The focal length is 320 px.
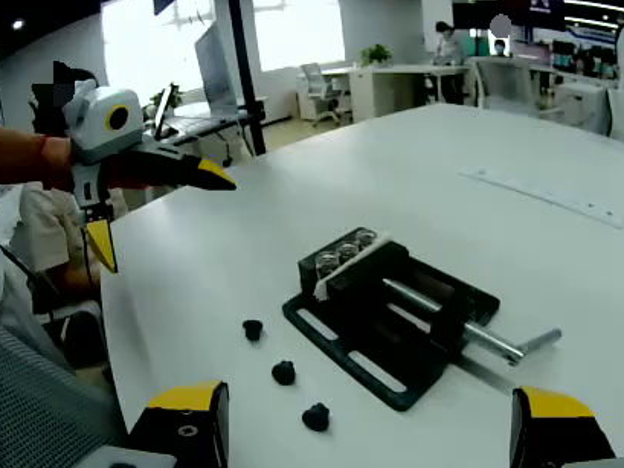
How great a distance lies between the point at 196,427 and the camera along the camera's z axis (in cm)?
7.6

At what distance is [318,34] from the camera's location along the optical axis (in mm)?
4344

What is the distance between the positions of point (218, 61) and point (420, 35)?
6055mm

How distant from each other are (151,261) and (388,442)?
15.46 inches

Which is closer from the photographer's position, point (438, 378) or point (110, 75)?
point (438, 378)

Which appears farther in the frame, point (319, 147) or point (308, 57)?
point (308, 57)

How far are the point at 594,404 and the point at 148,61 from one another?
14.991 feet

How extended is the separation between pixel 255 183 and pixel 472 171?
15.80 inches

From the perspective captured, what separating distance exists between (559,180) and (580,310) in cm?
32.8

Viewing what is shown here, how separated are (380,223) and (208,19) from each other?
14.726 feet

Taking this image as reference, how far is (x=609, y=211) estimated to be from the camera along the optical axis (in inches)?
13.00

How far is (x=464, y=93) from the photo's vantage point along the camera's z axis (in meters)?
3.673

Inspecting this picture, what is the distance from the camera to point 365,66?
3.775 m

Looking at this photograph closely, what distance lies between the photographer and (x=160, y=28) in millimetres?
3231

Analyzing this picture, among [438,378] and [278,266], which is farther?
[278,266]

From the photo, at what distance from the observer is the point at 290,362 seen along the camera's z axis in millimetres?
238

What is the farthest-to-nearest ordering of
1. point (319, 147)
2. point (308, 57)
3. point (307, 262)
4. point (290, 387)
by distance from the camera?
point (308, 57)
point (319, 147)
point (307, 262)
point (290, 387)

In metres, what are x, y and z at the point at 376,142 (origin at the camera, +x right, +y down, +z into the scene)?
(0.147, -0.217, 0.733)

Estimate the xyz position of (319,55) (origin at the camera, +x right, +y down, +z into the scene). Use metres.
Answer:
(0.037, -2.768, 4.500)

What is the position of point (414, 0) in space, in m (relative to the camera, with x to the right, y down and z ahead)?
(1.775, -4.526, 4.820)

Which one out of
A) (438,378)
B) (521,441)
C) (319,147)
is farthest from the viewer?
(319,147)

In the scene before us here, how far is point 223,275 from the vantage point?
0.372 m

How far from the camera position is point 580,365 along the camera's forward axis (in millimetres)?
172
